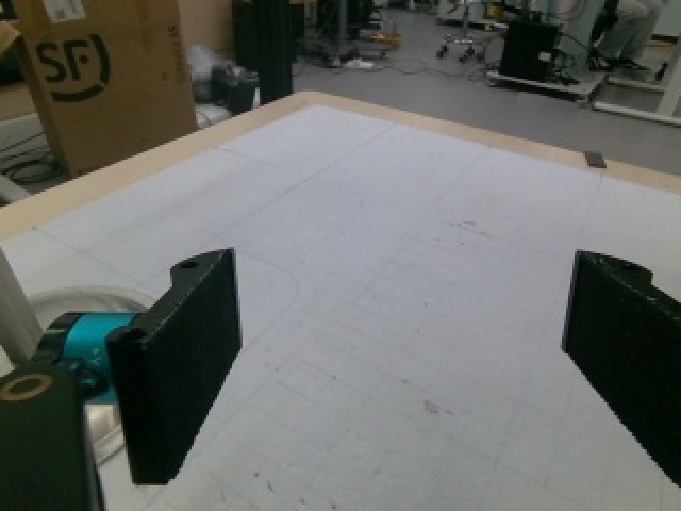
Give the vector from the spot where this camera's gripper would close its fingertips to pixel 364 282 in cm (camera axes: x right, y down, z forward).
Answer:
(0.4, 1.2, 22.2)

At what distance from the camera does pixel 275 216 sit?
40.6 centimetres

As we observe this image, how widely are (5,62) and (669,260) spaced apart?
275.5 centimetres

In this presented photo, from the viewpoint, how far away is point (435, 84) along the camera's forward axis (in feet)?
10.130

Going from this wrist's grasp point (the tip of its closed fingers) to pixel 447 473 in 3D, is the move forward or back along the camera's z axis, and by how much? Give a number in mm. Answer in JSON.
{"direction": "forward", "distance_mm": 106}

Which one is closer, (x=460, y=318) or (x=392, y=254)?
(x=460, y=318)

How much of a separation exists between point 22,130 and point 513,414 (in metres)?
2.633

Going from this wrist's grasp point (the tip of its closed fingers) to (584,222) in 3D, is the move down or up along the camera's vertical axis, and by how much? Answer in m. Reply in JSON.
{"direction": "up", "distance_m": 0.038}

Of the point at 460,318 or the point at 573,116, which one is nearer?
the point at 460,318

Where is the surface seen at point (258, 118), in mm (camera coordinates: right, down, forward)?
(-109, -184, 624)

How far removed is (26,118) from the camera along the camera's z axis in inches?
92.49

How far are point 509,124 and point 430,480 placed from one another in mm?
2610

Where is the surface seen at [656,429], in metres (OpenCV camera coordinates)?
(0.052, 0.029, 0.074)

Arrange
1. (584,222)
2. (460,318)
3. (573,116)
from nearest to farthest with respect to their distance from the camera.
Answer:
(460,318) → (584,222) → (573,116)

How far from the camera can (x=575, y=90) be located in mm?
2832

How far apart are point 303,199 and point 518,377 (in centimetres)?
25.0

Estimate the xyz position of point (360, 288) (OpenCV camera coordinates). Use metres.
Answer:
(0.015, 0.023, 0.329)

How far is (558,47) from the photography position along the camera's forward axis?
287.9 cm

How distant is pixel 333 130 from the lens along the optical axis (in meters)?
0.575

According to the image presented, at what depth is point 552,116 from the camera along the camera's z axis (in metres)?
2.655

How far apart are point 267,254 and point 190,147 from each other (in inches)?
9.05

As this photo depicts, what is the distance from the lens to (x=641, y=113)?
8.782ft

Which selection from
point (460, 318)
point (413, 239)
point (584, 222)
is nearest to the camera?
point (460, 318)

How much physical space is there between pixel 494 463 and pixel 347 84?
305.6 cm

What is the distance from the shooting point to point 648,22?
10.242 ft

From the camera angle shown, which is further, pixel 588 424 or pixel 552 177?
pixel 552 177

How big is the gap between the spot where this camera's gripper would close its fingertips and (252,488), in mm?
151
